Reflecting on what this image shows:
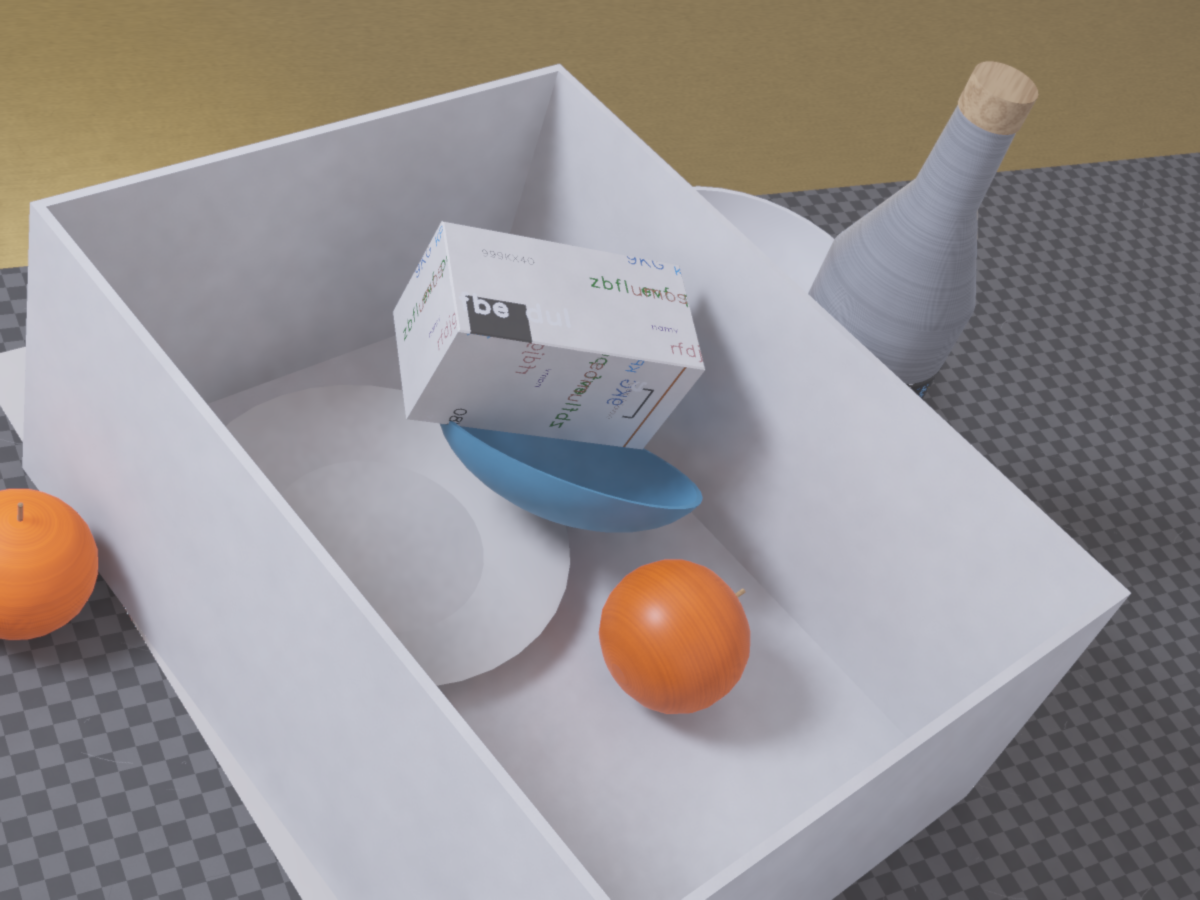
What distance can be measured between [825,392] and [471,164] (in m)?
0.229

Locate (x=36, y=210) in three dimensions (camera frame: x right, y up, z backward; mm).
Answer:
(-237, 101, -691)

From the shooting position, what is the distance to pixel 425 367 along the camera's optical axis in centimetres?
76.6

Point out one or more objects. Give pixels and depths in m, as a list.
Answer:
- bowl (580, 469): 0.883 m

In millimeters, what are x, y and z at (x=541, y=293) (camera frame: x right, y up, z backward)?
(-27, 73, -769)

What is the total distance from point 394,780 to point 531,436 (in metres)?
0.298

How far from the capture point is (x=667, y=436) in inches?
35.55

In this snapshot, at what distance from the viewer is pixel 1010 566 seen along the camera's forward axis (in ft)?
2.467

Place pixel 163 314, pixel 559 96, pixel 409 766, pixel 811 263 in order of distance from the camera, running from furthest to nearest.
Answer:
pixel 811 263, pixel 559 96, pixel 163 314, pixel 409 766

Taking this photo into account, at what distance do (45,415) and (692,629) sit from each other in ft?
1.040

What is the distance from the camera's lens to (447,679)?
768mm

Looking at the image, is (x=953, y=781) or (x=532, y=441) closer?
(x=953, y=781)

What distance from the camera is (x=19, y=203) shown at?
7.106 ft

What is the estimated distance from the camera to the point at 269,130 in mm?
2409

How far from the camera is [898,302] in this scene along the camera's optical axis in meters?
0.767

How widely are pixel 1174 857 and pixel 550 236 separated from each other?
46.7 cm

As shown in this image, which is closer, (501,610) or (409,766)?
(409,766)

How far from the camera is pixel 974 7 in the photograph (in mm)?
3269
